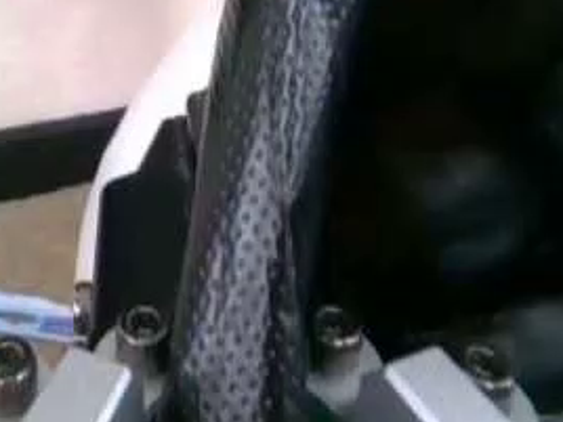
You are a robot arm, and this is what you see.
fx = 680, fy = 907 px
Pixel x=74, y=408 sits 7.8 cm from the camera.
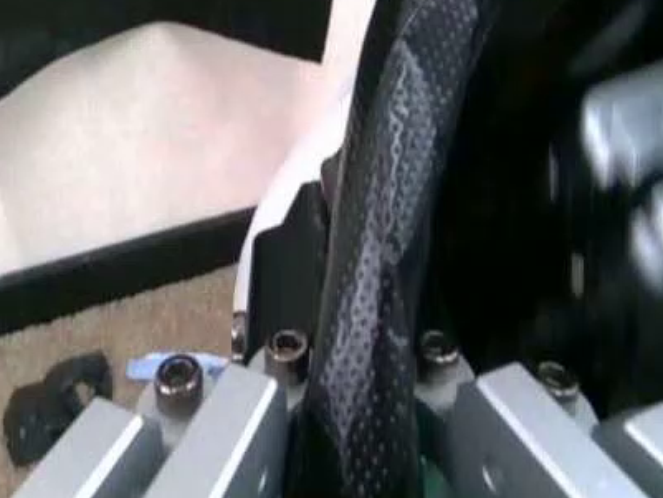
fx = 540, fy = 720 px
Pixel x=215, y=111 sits 47.1 cm from the camera.
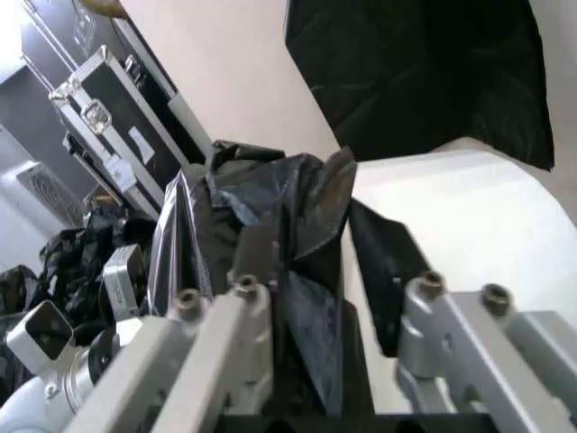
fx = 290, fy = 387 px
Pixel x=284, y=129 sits 64.2 cm from the camera.
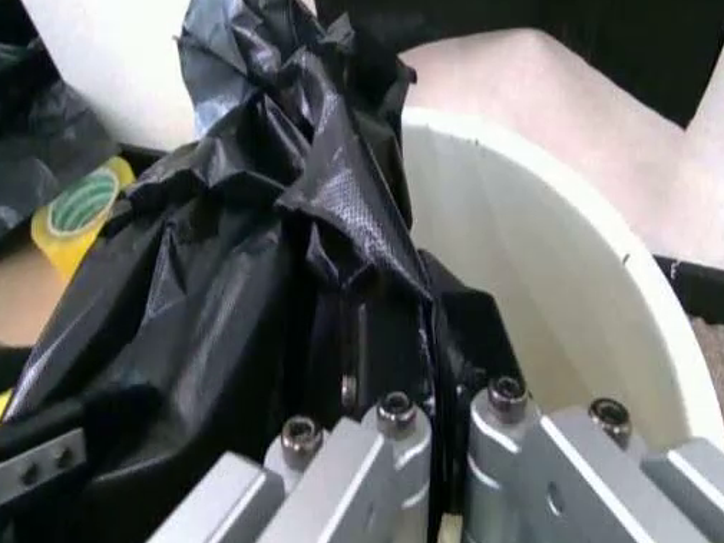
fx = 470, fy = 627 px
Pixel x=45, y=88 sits 62.0 cm from the camera.
